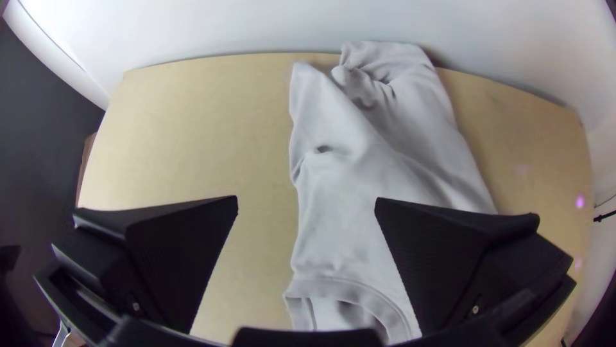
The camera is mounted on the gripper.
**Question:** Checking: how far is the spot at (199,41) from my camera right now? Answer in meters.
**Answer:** 0.366 meters.

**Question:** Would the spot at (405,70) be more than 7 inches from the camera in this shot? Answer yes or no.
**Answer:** Yes.

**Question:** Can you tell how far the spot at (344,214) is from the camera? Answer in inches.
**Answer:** 8.6 inches.

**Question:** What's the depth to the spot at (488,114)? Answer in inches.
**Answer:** 9.1 inches.

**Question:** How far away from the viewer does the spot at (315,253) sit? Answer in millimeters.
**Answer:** 217 millimeters.

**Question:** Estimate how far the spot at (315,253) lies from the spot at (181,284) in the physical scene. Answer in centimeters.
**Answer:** 18.2 centimeters.

